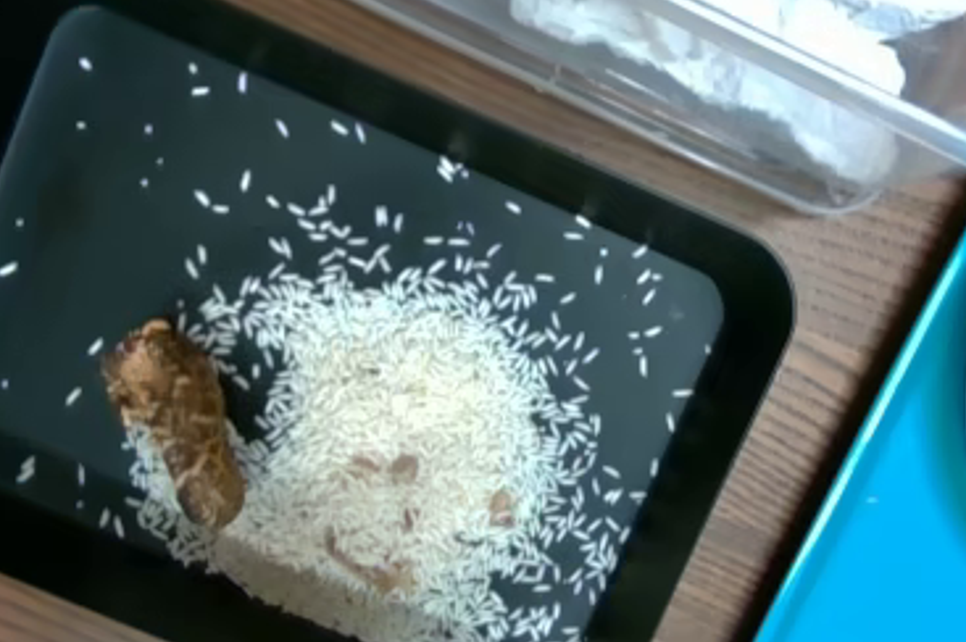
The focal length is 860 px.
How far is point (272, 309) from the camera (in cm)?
29.0
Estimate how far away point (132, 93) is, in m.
0.283
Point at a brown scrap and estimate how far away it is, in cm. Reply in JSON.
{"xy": [159, 369], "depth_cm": 26.9}
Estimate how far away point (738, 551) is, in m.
0.308
